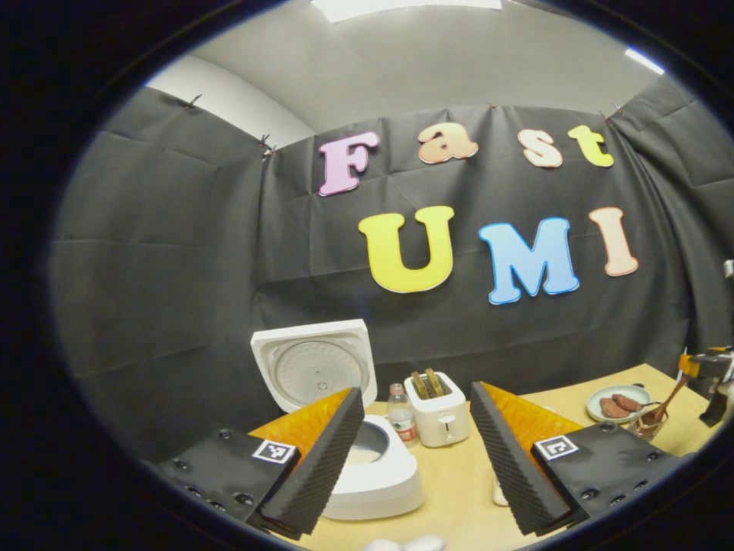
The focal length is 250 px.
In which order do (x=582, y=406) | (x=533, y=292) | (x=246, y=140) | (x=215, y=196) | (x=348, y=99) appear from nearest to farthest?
(x=582, y=406) → (x=533, y=292) → (x=215, y=196) → (x=246, y=140) → (x=348, y=99)

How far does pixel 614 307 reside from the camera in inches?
22.72

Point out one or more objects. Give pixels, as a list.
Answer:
- open rice cooker (375, 471)

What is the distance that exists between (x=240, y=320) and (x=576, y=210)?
1.472 m

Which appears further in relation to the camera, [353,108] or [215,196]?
[353,108]

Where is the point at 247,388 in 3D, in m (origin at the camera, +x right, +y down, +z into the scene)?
(-0.526, 0.517, 0.834)

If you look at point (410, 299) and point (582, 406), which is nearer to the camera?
point (582, 406)

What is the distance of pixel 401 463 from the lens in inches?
11.67

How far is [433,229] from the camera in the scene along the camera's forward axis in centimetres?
86.2

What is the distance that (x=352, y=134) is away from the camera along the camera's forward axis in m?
1.061

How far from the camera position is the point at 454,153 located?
86.3 centimetres

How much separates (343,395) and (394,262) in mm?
788

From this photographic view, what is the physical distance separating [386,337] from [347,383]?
0.388 meters

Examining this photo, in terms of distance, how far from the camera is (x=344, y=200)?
1.006 m

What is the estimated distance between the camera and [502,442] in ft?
0.223

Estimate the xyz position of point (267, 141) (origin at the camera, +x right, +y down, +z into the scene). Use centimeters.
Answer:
(-68.5, -95.3, 126.2)

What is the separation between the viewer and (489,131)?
79.6 cm

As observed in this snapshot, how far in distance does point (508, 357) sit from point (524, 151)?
0.970 meters
